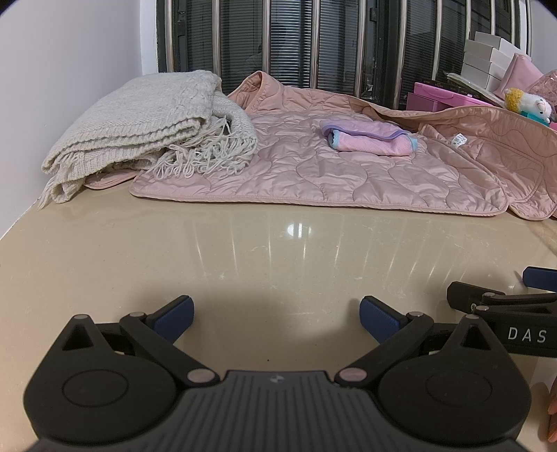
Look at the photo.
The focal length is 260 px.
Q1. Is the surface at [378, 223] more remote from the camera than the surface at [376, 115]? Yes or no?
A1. No

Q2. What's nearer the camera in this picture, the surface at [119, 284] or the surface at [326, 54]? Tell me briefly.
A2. The surface at [119, 284], it seems.

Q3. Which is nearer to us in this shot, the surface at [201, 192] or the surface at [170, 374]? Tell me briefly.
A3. The surface at [170, 374].

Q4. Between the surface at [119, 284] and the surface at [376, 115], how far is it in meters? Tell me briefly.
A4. Best guess: 0.670 meters.

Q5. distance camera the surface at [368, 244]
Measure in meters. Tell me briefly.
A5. I'd say 0.209 meters.

